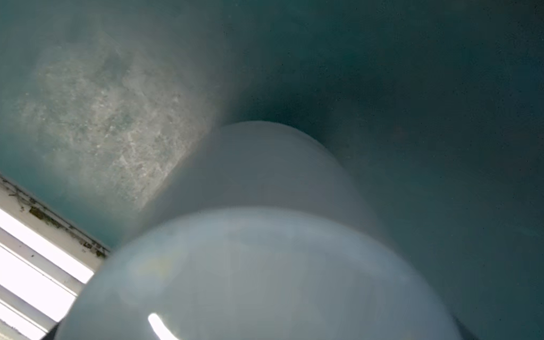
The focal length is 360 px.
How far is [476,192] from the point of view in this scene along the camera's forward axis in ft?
0.70

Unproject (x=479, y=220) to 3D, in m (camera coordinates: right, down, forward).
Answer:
(0.116, 0.025, 0.217)

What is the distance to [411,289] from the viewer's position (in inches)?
2.71

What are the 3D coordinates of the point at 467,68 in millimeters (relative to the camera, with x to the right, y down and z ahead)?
(102, -51, 194)

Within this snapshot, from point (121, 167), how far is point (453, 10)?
192mm

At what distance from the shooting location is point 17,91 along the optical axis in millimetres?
177

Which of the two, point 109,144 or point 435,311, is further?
point 109,144

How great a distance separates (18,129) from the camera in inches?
7.15

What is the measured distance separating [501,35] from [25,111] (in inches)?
10.02

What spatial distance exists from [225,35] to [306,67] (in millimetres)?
45

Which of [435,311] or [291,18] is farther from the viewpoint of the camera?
[291,18]

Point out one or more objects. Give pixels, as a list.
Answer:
- canister (261, 324)

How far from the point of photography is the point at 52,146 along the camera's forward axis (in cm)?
18.6

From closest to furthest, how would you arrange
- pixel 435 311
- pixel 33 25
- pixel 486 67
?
pixel 435 311 → pixel 33 25 → pixel 486 67

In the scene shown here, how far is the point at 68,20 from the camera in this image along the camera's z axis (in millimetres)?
170

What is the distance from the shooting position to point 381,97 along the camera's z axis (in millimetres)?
194

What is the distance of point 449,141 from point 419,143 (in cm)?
1.6

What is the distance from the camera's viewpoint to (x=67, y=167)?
189mm
